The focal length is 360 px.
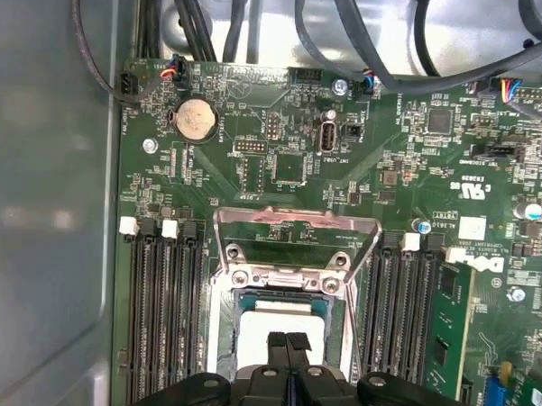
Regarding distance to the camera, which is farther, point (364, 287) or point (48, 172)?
point (364, 287)

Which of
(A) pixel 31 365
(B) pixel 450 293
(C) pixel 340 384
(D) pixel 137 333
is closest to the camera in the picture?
(C) pixel 340 384

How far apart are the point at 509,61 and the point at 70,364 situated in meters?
0.245

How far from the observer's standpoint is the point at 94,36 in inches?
6.19

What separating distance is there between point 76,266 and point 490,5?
0.247m

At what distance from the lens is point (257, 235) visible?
0.187 m

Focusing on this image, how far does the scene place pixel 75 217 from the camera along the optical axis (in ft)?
0.505

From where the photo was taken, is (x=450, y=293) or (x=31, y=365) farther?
(x=450, y=293)

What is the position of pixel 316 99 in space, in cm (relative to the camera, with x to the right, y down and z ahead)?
(2.3, -5.3, 18.3)

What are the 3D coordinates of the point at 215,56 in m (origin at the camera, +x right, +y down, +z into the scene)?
(-0.030, -0.080, 0.196)

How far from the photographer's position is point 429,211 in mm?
185

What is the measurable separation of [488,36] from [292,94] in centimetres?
11.2

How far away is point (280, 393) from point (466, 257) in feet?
0.458

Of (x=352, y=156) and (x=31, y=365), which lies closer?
(x=31, y=365)

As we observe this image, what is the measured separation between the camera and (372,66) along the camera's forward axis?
148mm

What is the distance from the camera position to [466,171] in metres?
0.184

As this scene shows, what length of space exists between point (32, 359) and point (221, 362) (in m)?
0.091

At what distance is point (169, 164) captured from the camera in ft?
0.610

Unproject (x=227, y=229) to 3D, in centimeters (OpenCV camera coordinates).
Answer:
(-2.3, 1.4, 18.7)

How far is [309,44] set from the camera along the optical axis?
0.133 m

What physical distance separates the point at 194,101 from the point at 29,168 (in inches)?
3.23

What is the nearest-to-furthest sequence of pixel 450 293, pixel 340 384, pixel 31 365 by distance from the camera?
pixel 340 384
pixel 31 365
pixel 450 293

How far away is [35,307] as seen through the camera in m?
0.129
